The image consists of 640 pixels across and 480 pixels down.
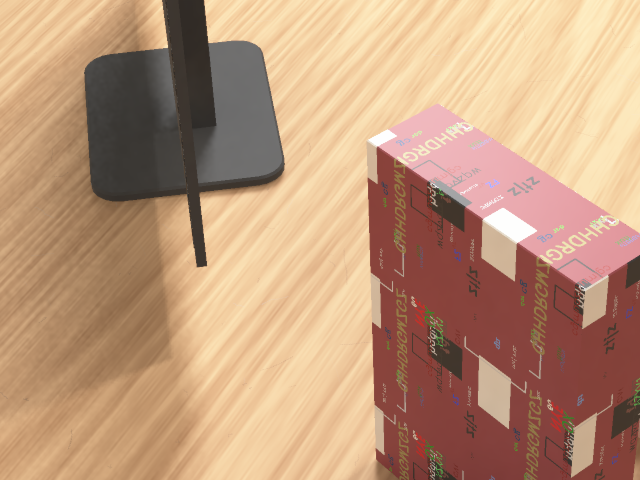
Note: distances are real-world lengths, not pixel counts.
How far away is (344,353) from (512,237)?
372 mm

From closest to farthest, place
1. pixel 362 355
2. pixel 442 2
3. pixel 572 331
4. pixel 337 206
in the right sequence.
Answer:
pixel 572 331
pixel 362 355
pixel 337 206
pixel 442 2

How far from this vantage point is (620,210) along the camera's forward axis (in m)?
1.47

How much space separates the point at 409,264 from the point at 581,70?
0.59 m

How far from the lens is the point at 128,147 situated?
154.7cm

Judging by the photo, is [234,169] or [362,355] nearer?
[362,355]

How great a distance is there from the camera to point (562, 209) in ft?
3.33

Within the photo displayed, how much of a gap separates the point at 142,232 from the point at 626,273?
58.7 centimetres

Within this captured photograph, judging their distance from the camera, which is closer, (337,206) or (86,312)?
(86,312)

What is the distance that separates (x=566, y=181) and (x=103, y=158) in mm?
405

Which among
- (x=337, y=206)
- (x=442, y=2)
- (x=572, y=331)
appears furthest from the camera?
(x=442, y=2)

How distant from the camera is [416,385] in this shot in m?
1.16

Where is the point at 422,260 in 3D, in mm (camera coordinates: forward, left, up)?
(1086, -64, -13)

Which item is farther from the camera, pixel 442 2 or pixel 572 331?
pixel 442 2

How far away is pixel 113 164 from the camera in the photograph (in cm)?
152.9

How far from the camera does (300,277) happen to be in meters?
1.42

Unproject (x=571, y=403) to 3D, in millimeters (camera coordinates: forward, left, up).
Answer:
(1022, -148, -96)

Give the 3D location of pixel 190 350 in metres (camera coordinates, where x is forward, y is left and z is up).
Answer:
(1.358, 0.101, -0.086)

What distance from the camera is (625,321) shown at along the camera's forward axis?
1.01m

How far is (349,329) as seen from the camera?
4.490ft

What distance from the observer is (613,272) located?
0.97 meters

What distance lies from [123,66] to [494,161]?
67.0 cm

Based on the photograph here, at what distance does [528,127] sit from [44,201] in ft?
1.42
